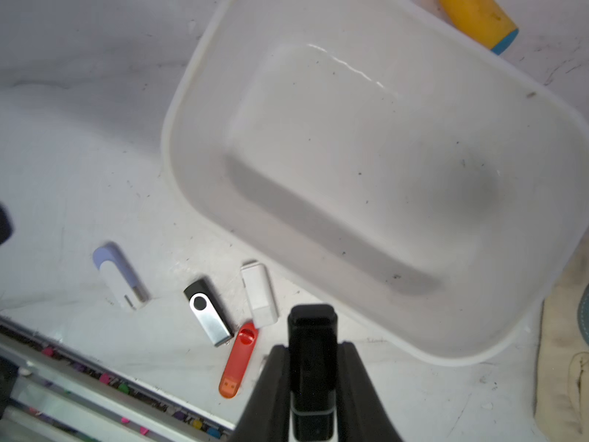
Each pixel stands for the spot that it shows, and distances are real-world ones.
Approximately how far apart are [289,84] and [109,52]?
0.15m

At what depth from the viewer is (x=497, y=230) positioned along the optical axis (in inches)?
7.54

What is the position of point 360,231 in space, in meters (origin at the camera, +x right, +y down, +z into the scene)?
(0.056, 0.008, 0.206)

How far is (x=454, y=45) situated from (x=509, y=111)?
0.06 m

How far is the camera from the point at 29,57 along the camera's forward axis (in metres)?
0.22

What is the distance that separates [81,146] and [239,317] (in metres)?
0.19

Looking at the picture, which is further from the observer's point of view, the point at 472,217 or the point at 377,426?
the point at 472,217

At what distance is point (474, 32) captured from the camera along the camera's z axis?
167mm

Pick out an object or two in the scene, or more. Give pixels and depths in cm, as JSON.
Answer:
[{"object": "box", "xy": [175, 126], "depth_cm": 16.5}, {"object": "white drive", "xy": [259, 293], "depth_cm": 21.3}, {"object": "black drive", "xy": [311, 321], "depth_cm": 8.3}, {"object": "table", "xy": [76, 153], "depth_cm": 22.6}, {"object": "red drive", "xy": [239, 359], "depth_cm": 21.9}]

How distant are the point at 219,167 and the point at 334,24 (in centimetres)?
14.2

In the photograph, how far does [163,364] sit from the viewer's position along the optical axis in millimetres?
233

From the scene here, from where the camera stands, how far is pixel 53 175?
22.9cm

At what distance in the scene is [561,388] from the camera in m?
0.19

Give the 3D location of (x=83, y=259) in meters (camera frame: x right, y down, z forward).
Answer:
(-0.185, 0.031, 0.232)

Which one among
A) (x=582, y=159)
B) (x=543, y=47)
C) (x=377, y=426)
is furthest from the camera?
(x=543, y=47)

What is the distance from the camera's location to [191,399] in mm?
233

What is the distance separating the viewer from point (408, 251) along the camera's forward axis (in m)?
0.20

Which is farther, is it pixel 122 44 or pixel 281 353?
pixel 122 44
